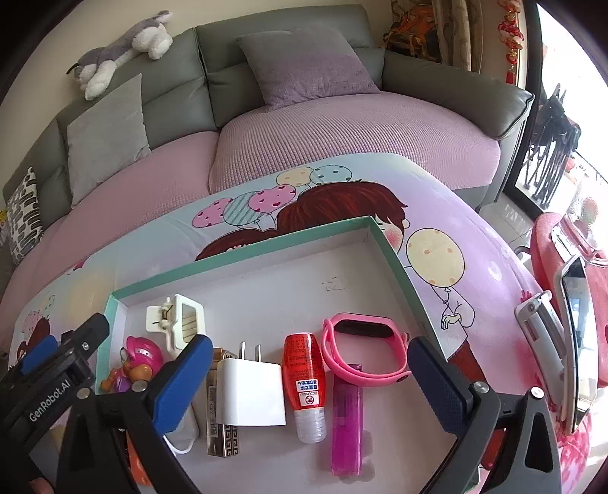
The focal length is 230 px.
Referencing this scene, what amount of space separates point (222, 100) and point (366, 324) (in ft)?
2.907

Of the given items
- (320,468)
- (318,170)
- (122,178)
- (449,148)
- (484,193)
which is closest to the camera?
(320,468)

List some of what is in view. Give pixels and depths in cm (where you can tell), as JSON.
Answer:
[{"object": "red stool", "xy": [550, 243]}, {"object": "tray", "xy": [243, 254], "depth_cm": 19.8}, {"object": "phone-like slab", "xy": [573, 342]}]

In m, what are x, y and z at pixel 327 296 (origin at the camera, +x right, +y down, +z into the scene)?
(0.016, 0.022, 0.188)

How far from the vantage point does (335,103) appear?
532 mm

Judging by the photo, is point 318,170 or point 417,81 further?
point 417,81

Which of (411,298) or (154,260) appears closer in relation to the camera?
(411,298)

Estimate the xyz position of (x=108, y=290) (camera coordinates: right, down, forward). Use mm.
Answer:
(-273, 30, 233)

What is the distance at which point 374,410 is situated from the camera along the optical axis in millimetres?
132

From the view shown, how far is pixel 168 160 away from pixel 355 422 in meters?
0.672

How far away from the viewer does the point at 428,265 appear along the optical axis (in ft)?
0.610

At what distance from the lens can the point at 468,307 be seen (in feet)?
0.513

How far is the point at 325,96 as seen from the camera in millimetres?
604

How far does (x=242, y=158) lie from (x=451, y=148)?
469 millimetres

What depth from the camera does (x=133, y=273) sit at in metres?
0.242

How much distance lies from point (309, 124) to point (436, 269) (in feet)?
1.371

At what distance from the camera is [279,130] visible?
0.434 metres

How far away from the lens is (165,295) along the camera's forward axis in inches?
8.23
